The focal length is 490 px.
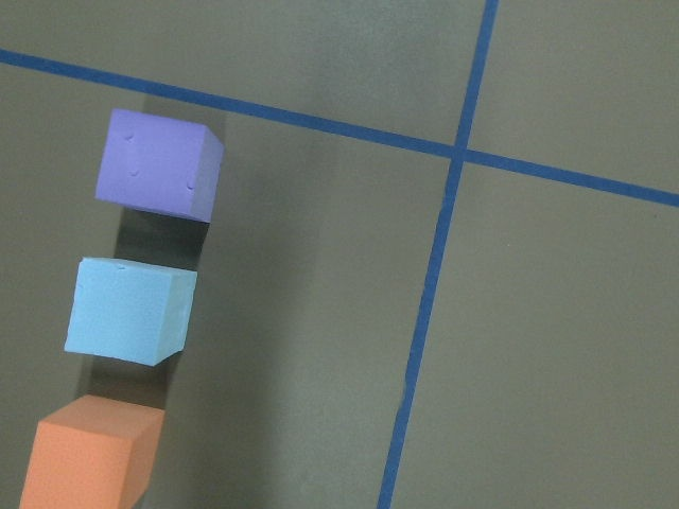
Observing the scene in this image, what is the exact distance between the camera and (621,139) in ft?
1.29

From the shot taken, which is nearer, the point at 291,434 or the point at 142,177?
the point at 142,177

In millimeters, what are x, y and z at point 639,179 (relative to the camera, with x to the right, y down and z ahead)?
(241, -59, 393)

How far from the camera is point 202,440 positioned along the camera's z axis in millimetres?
375

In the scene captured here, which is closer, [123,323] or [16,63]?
[123,323]

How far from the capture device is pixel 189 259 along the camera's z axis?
37.6 cm

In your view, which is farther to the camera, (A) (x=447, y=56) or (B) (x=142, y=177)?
(A) (x=447, y=56)

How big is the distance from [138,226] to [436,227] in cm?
23.1

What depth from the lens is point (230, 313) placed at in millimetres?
377

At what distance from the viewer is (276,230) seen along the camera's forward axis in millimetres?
380

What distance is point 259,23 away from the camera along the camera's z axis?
381 millimetres

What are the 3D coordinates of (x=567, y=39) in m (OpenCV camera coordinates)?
(0.183, -0.171, 0.392)

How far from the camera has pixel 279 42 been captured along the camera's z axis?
1.253ft

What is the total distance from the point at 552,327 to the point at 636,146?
16.1 cm

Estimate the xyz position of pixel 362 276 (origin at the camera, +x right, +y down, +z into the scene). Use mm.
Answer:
(18, 18, 382)

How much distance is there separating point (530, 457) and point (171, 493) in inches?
11.06

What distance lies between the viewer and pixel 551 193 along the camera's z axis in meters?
0.39

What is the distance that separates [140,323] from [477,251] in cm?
25.1

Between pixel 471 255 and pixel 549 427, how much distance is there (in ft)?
0.49

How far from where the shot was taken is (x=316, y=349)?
38.0cm

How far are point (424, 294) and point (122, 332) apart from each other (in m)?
0.22
